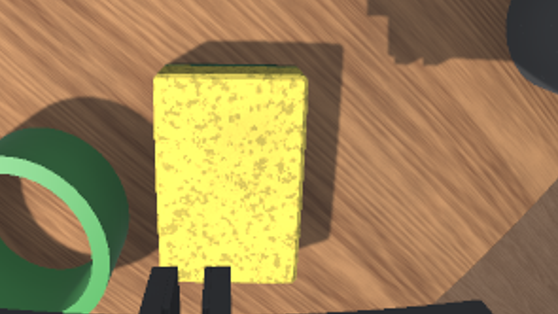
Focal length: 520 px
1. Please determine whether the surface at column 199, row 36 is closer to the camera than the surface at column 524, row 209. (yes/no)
Yes.
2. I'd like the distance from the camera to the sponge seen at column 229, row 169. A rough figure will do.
Approximately 23cm.
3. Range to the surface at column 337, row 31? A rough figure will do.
About 24cm.
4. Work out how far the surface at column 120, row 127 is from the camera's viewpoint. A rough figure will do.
Roughly 25cm.
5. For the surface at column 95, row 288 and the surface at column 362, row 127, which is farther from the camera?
That's the surface at column 362, row 127.
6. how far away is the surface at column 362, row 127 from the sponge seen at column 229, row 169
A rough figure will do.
Estimated: 7cm.
